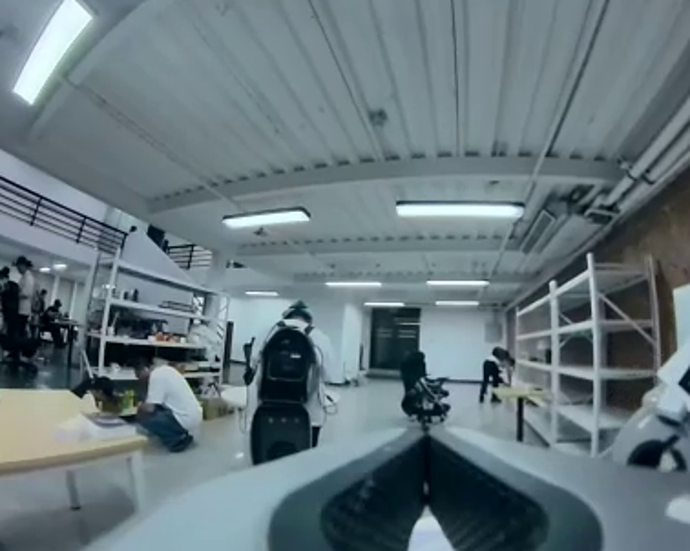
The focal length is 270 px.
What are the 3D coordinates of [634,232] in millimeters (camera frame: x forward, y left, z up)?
(1554, -2478, 434)

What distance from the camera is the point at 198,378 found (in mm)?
3740

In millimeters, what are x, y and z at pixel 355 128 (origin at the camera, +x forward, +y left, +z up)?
(1968, -41, 1112)

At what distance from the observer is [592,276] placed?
145.6cm

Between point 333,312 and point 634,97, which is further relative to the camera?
point 333,312

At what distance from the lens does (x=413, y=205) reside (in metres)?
2.302

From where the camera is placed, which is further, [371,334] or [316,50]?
[371,334]

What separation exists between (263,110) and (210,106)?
409 mm

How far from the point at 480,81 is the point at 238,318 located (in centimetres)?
509.6

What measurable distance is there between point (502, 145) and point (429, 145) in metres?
0.580

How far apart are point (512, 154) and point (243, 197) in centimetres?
257.5

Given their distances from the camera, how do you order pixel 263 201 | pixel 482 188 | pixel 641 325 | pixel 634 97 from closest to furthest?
pixel 634 97 < pixel 641 325 < pixel 482 188 < pixel 263 201

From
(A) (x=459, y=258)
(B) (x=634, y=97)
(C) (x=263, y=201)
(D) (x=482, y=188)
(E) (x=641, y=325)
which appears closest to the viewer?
(B) (x=634, y=97)

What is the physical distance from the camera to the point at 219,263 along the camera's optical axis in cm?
450.2

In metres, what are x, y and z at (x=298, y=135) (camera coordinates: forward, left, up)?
(2.125, 0.402, 1.113)

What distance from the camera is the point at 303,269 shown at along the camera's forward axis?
4.653 m

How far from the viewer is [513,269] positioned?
3.703 m

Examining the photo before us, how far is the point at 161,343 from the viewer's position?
10.371 ft

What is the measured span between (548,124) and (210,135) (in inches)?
104.39

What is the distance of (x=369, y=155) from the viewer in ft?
7.440

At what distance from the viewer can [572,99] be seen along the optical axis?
120.1cm

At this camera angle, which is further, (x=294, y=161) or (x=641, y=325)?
(x=294, y=161)

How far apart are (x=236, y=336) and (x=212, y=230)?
2.054 meters
